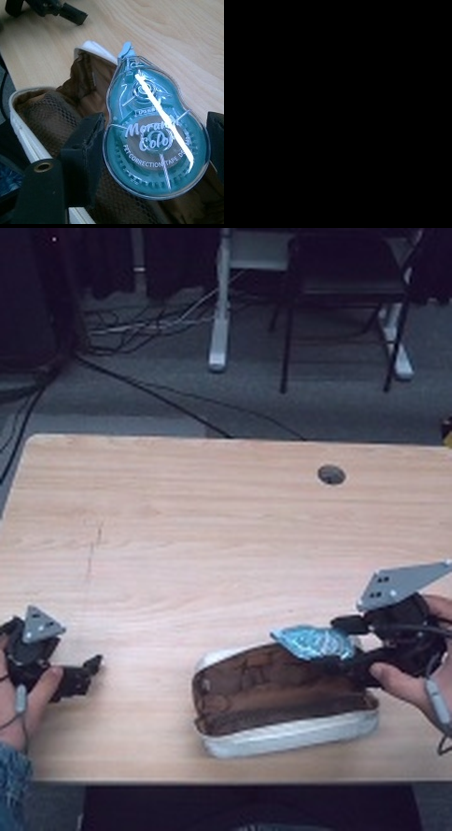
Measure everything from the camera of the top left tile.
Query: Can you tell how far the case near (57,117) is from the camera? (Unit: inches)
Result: 8.3 inches
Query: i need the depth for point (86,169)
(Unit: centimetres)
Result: 7.0 centimetres
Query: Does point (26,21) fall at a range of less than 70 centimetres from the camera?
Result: yes
